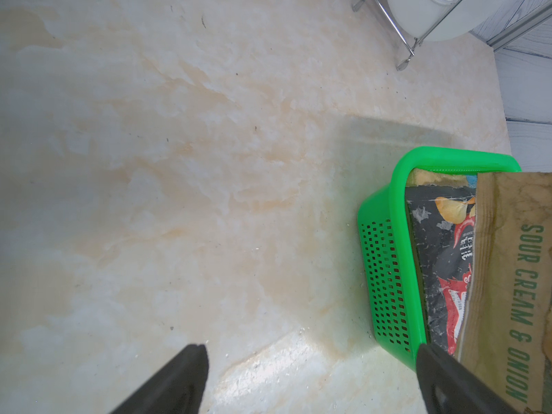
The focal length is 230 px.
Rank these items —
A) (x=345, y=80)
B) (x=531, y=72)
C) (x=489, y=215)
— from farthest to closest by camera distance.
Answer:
(x=531, y=72) → (x=345, y=80) → (x=489, y=215)

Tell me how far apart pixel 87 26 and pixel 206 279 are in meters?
0.21

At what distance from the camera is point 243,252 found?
234 millimetres

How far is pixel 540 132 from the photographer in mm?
569

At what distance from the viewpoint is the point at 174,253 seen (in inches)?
8.28

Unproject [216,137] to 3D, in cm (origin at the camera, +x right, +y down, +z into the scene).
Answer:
(-5.6, -6.2, 23.9)

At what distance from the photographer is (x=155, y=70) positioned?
0.741ft

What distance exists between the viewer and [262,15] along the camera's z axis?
282mm

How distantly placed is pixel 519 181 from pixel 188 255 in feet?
1.06

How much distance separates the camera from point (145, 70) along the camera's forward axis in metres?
0.22

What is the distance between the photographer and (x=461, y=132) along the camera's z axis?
1.502 ft

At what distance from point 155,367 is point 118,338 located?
3.5 cm

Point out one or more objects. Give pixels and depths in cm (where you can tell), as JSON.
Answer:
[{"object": "basket", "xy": [385, 273], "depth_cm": 24.4}, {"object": "wire rack", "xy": [396, 28]}]

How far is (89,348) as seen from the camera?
0.18 metres

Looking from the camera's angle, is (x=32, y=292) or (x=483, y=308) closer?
(x=32, y=292)

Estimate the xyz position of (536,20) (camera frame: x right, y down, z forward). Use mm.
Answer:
(671, -452, 538)

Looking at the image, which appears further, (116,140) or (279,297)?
(279,297)

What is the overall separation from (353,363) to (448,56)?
0.60m
